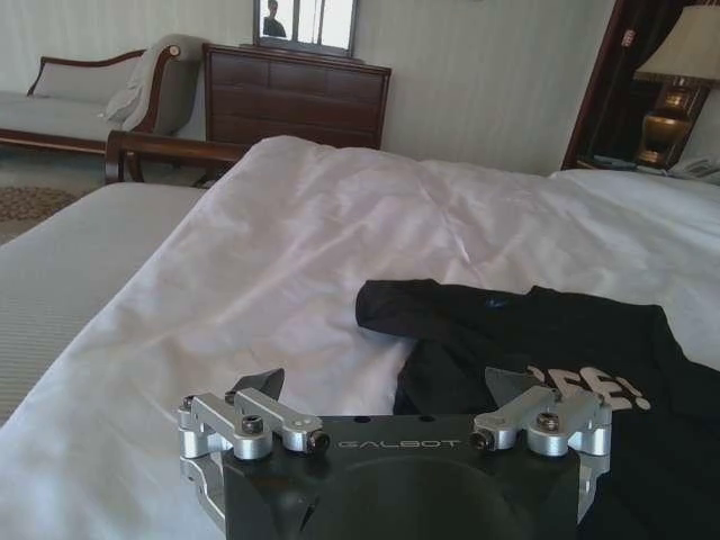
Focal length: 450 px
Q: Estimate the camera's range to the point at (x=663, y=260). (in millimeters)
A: 865 mm
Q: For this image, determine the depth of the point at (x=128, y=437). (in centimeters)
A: 30.4 cm
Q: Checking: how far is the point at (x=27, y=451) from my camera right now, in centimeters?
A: 28.2 cm
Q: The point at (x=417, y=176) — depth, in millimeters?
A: 1242 mm
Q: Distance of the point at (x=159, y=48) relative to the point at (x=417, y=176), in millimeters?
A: 1997 mm
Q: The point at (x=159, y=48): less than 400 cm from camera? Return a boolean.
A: true
